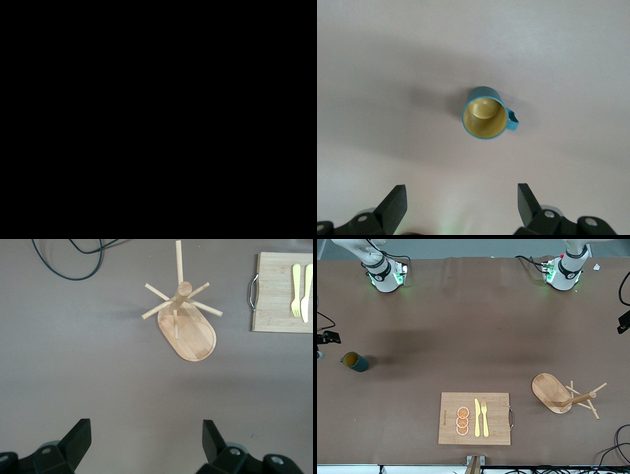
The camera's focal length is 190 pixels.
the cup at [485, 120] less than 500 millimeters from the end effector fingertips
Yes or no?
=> Yes.
